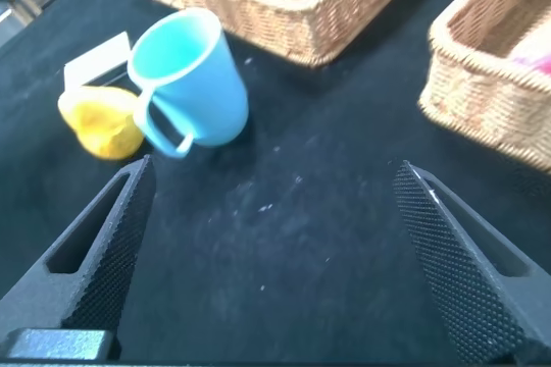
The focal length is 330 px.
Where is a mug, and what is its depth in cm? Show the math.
Location: (212, 107)
Edges: (158, 21), (205, 145)
Apparent size = sqrt((205 - 158)^2 + (145 - 21)^2) = 133 px
Actual size: about 11.1 cm
Distance from the camera = focal length * actual size / apparent size = 330 * 11.1 / 133 = 27.5 cm
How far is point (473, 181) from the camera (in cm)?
22.9
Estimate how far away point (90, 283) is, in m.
0.077
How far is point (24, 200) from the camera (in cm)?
37.6
